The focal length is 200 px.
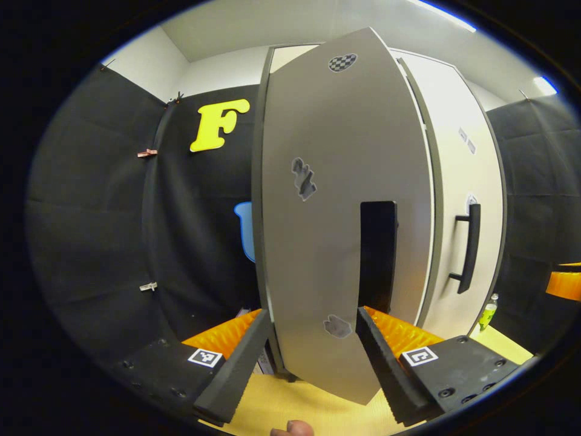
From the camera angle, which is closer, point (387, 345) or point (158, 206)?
point (387, 345)

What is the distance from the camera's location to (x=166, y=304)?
747 mm

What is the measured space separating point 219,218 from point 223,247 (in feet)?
0.494

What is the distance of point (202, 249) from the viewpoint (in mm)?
839

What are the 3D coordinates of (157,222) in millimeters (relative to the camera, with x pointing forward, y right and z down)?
(781, -653, 22)

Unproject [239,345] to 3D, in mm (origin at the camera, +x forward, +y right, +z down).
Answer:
(87, -32, 83)

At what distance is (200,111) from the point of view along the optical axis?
0.829 metres

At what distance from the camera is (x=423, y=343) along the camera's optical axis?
66 mm

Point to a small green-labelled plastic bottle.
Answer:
[488,312]

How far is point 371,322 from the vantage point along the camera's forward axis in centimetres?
10.8

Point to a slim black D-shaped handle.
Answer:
[470,247]

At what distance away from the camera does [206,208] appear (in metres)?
0.841

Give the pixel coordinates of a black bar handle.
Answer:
[378,254]

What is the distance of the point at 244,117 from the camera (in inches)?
32.76

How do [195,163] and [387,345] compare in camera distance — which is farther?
[195,163]

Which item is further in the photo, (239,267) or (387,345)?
(239,267)

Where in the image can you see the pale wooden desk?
(301,406)

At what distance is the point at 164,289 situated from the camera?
0.759 meters

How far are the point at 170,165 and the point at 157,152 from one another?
0.412ft

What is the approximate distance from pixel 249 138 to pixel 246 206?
1.197 ft

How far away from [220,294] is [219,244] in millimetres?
287
